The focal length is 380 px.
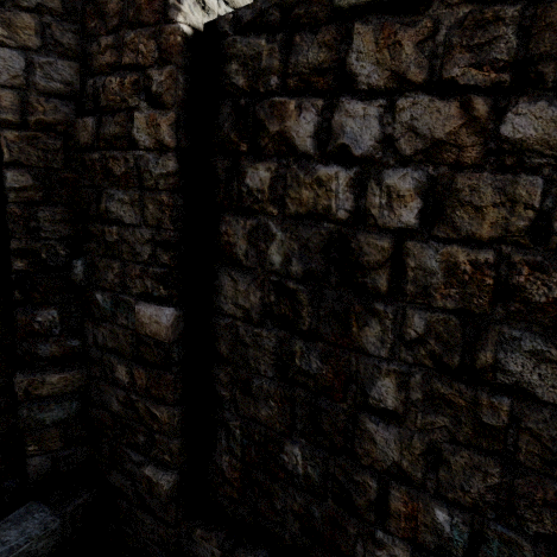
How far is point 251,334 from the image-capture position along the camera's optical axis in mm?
3438

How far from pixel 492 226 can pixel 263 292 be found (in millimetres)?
1839

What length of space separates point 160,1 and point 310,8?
123 cm

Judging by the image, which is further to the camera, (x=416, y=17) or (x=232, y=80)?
(x=232, y=80)

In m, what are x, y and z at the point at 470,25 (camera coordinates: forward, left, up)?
(2.11, -1.17, 1.54)

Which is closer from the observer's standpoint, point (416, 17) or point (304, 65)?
point (416, 17)

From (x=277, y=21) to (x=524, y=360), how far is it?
296 centimetres

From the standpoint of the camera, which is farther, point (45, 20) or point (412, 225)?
point (45, 20)

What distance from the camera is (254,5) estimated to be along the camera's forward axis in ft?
9.29

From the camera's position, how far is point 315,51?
2.64 m

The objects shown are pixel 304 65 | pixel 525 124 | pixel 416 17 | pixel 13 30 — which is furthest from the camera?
pixel 13 30

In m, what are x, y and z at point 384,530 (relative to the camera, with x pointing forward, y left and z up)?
(3.13, -0.86, -1.99)

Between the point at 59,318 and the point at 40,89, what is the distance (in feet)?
7.16

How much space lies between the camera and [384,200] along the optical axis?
2.57 meters

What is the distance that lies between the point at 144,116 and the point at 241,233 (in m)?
1.27

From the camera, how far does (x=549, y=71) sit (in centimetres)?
195

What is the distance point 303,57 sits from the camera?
8.85 feet

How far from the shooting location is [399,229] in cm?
256

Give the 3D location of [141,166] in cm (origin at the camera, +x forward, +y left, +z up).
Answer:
(334, 116, 98)

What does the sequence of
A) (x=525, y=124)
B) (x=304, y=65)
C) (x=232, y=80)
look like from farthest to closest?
(x=232, y=80), (x=304, y=65), (x=525, y=124)

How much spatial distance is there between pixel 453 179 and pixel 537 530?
2.38 m

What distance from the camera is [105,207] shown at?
12.1 ft

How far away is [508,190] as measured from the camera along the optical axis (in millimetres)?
2165
